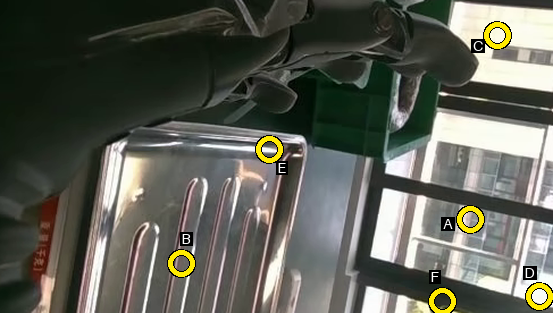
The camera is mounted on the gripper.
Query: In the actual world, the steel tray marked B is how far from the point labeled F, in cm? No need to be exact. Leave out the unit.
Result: 201
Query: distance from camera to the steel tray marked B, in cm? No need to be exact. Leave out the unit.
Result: 33
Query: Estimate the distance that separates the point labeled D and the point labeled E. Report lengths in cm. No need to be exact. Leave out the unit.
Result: 199
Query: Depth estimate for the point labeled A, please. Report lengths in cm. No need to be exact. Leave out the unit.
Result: 208
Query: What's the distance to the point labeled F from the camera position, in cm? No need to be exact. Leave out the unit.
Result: 209
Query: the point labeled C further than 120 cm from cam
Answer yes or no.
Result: yes
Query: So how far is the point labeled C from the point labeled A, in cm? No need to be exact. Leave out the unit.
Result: 85
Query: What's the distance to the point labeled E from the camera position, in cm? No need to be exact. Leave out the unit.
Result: 38
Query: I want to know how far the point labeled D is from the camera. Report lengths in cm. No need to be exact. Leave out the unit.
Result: 192
